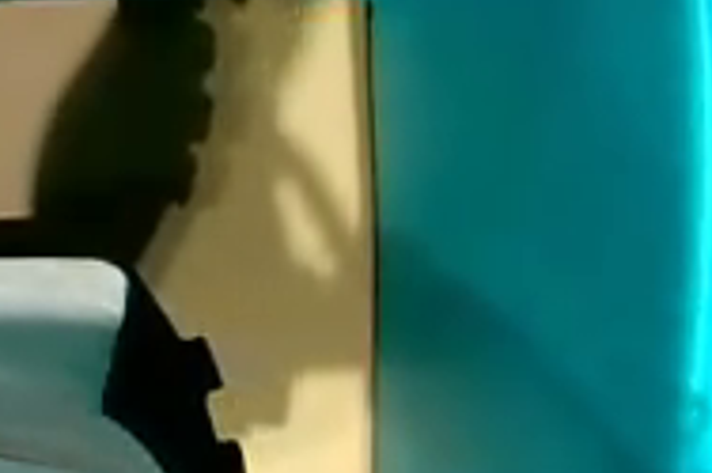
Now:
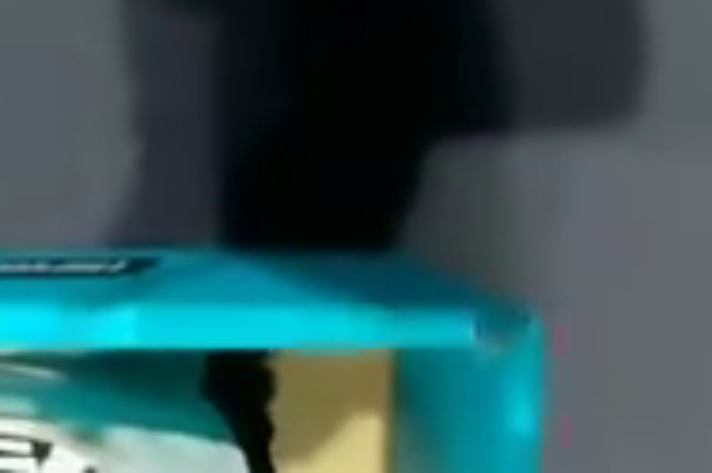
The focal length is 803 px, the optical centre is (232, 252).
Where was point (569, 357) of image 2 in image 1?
hidden
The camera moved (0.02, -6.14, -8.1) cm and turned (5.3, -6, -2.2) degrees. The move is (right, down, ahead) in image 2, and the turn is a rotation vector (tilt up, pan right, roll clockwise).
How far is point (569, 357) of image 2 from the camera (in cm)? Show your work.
Same point in image 1: hidden, so can't triangulate
Estimated depth ≈ 28.3 cm
